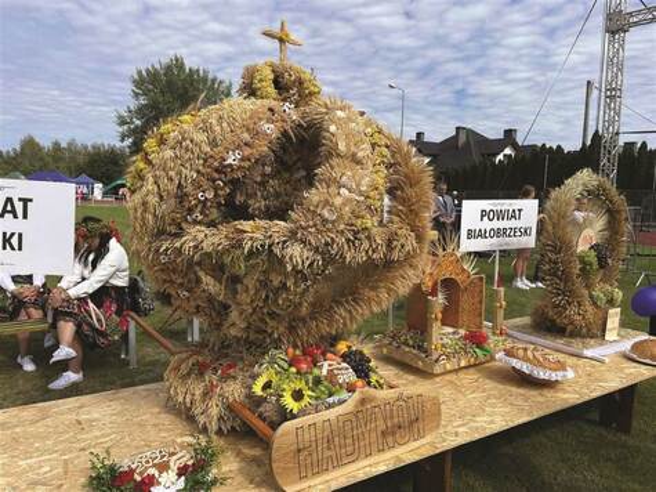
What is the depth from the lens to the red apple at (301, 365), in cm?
232.6
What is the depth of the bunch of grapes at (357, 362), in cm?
253.1
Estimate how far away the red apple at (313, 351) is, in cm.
247.7
